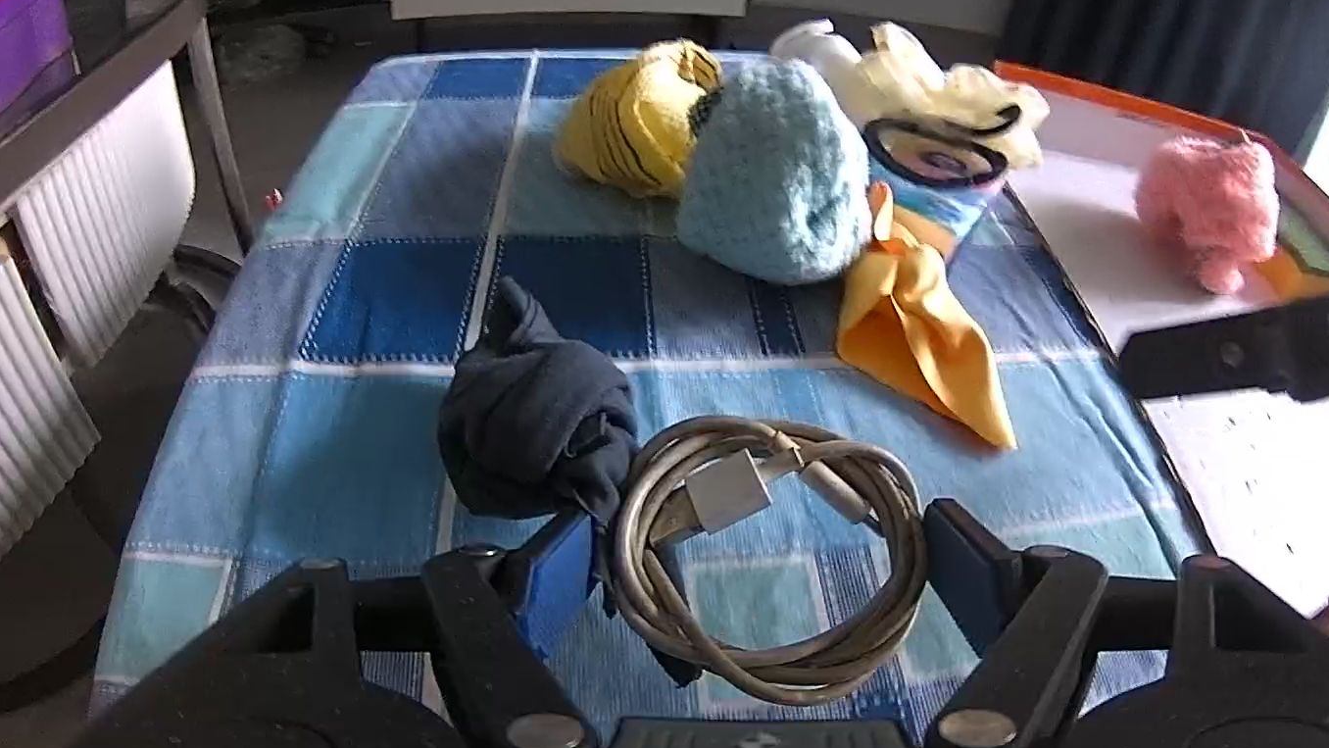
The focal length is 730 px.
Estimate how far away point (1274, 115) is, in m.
0.904
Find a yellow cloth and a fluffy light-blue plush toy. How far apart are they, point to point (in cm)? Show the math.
Yellow cloth: at (906, 330), depth: about 23.9 cm
Fluffy light-blue plush toy: at (775, 207), depth: about 22.5 cm
Difference in the image plane: about 5.8 cm
Depth difference = 23.9 - 22.5 = 1.4 cm
Total distance = sqrt(difference in the image plane^2 + depth difference^2) = sqrt(5.8^2 + 1.4^2) = 6.0 cm
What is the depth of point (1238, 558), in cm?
19.9
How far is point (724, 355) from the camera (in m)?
0.242
